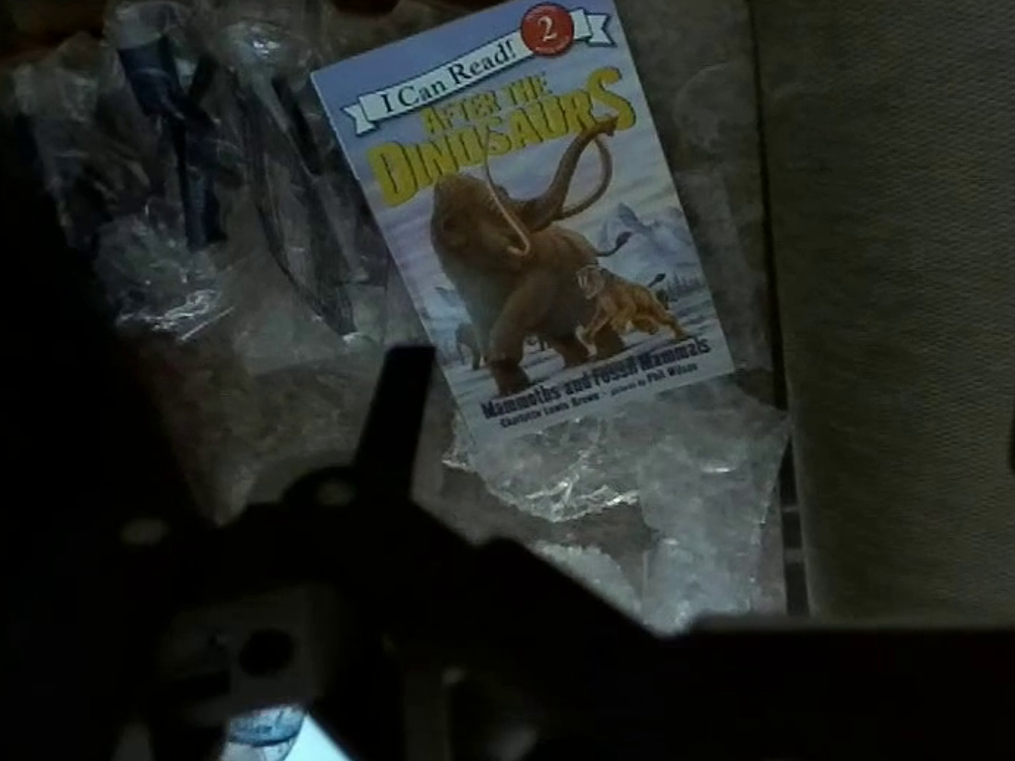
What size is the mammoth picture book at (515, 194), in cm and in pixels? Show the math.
Real span ≈ 22.9 cm
Endpoints: (457, 21), (589, 413)
Span in pixels = √((589 - 457)² + (413 - 21)²) = 414 px
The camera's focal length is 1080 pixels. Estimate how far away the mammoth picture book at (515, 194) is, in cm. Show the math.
Depth = focal length · real span / span in pixels = 1080 · 22.9 / 414 = 59.7 cm
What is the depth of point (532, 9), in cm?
52.1
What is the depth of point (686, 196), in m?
0.566
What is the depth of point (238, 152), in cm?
56.4
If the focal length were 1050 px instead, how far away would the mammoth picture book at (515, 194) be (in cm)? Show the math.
Depth = focal length · real span / span in pixels = 1050 · 22.9 / 414 = 58.1 cm
